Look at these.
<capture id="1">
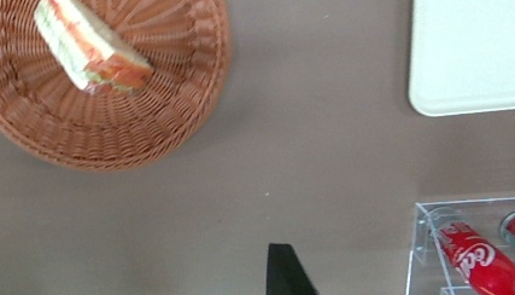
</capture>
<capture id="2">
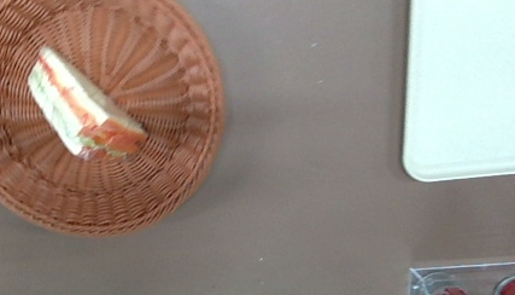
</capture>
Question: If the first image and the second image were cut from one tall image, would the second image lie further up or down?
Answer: up

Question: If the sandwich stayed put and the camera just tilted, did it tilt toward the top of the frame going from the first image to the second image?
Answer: yes

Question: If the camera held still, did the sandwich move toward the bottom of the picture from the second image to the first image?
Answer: no

